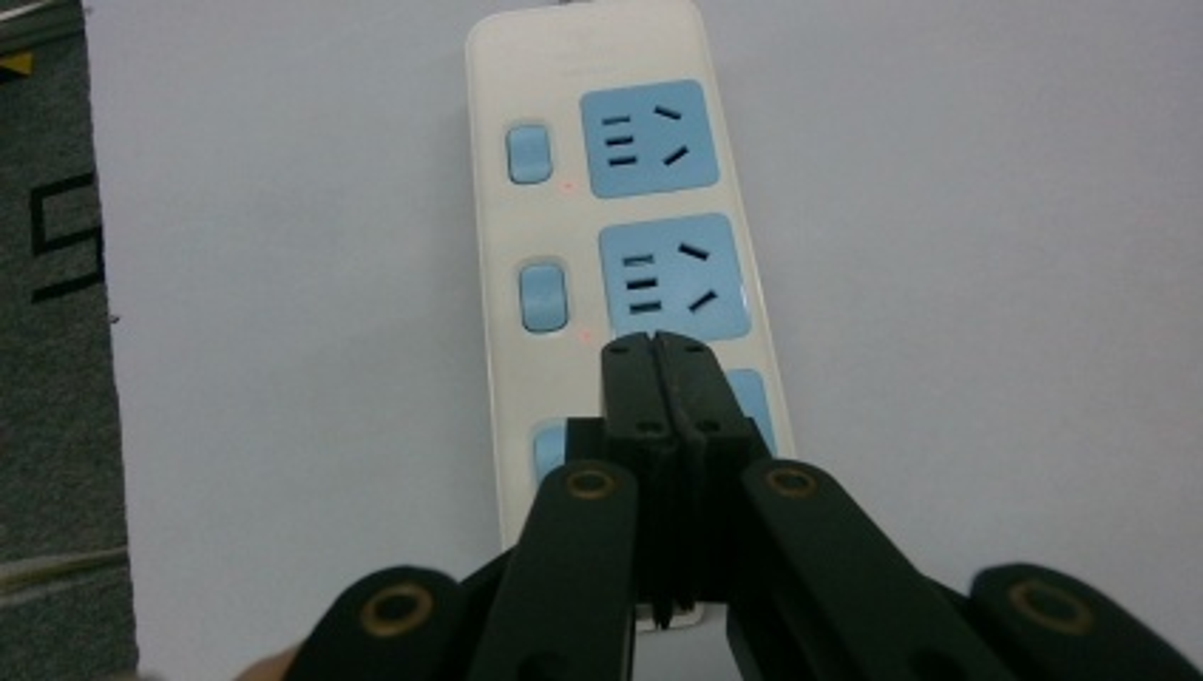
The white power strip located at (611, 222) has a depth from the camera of 16.1 centimeters.
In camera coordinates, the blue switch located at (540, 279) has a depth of 15.7 centimeters.
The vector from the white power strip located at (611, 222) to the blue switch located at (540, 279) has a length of 2.4 centimeters.
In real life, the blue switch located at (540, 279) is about 1.8 centimeters long.
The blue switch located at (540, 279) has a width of 1.2 centimeters.
